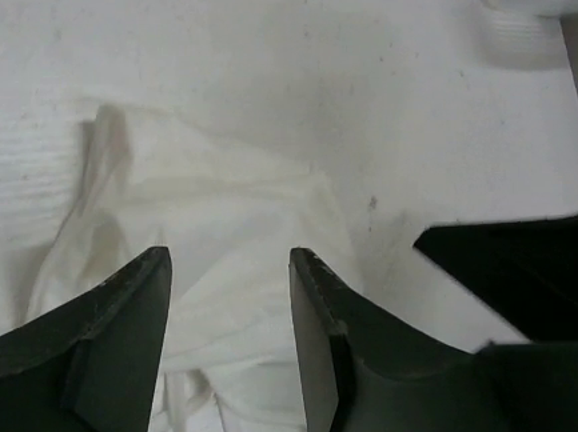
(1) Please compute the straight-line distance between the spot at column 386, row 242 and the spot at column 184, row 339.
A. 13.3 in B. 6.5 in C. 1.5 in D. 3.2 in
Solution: B.
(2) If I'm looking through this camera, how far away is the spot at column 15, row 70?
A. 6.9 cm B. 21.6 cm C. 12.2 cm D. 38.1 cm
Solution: B.
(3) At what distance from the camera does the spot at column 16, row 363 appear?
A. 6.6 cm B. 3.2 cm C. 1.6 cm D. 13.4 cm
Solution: A.
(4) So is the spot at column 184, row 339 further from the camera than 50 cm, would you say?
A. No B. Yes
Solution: A.
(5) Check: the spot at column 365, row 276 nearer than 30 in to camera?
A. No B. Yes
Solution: B.
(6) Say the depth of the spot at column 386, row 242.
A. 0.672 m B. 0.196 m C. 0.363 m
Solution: C.
